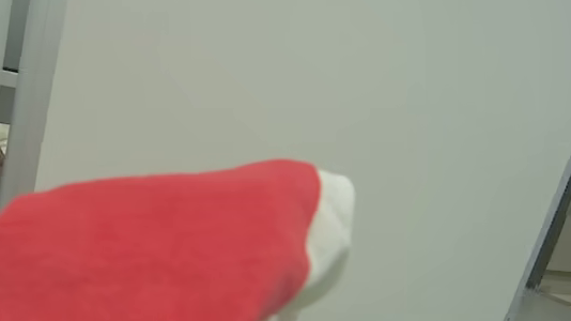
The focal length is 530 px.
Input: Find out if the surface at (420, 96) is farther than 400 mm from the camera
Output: yes
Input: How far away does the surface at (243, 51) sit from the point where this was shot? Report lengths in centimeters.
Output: approx. 68.3 cm
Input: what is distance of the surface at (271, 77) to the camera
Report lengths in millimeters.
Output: approx. 716 mm
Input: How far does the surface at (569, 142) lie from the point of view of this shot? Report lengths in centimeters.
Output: approx. 114.3 cm
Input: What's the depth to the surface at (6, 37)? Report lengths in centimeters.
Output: approx. 51.1 cm
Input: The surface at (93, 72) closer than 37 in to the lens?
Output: yes
